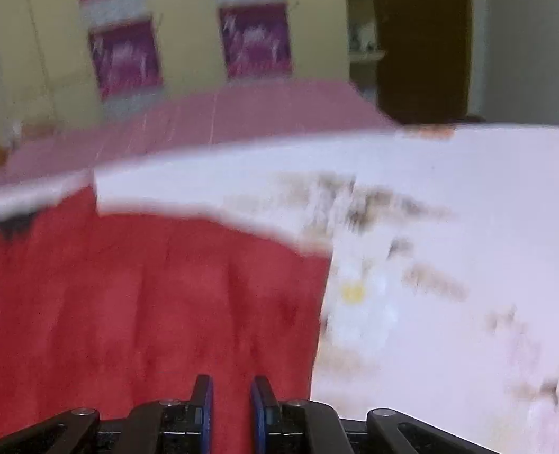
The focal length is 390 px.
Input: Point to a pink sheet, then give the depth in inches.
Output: x=211, y=120, 54 in
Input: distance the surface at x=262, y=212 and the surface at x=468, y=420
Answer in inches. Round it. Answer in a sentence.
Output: They're about 9 in apart.
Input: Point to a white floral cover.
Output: x=470, y=269
